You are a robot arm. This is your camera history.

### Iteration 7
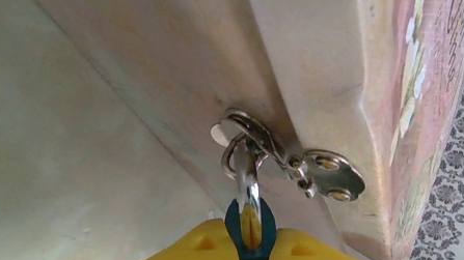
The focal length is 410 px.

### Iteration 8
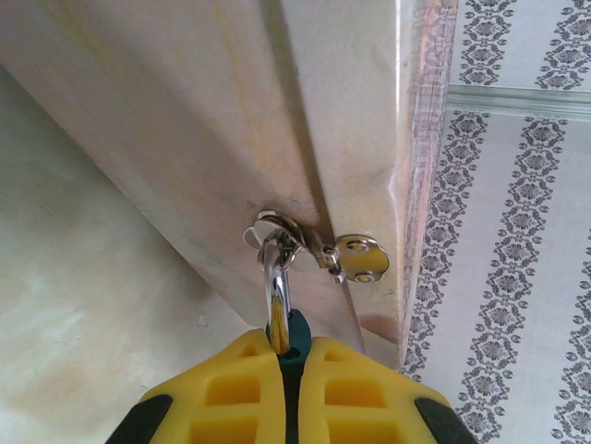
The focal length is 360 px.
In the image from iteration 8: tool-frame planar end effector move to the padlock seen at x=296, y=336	1 millimetre right / 11 millimetres up
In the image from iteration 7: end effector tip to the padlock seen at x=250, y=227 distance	15 millimetres
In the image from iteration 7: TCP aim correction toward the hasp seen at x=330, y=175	16 millimetres right / 20 millimetres up
